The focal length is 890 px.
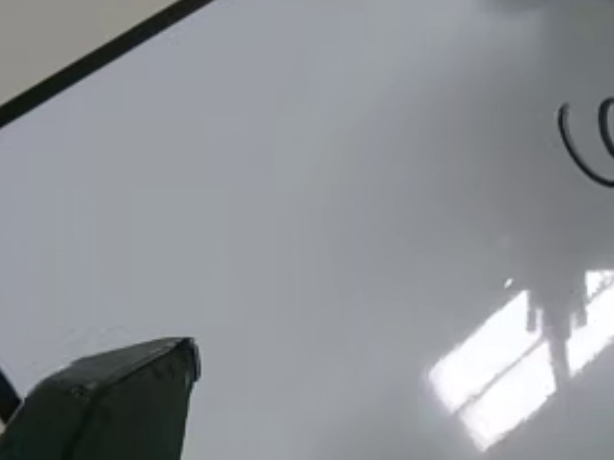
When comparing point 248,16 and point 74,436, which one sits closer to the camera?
point 74,436

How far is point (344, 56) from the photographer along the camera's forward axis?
0.194 metres

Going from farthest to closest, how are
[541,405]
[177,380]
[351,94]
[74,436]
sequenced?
[351,94]
[541,405]
[177,380]
[74,436]

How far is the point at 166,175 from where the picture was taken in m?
0.182

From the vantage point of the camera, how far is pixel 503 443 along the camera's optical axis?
157 mm

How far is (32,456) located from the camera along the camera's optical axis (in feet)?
0.234

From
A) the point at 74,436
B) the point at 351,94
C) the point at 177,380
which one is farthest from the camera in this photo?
the point at 351,94

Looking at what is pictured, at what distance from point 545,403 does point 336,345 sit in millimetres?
41

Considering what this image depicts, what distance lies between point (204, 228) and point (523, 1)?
90 millimetres

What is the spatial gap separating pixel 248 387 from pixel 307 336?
14 millimetres

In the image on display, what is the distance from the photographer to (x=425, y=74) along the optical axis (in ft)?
0.630

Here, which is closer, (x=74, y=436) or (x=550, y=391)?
(x=74, y=436)

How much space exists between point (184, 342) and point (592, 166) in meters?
0.109

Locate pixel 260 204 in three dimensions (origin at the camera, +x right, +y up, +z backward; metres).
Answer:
(-0.009, 0.005, -0.179)

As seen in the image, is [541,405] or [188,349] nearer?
[188,349]

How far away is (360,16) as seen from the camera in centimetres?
19.9

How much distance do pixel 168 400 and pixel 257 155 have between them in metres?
0.092

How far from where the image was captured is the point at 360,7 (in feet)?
0.656

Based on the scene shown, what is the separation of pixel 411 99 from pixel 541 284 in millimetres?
49

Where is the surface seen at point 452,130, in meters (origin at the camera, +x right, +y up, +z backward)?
(0.031, 0.021, -0.186)

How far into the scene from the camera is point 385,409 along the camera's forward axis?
0.161 meters

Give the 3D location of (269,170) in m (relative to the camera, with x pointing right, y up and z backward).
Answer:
(-0.007, 0.012, -0.182)

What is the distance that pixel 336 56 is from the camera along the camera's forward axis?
0.194 m
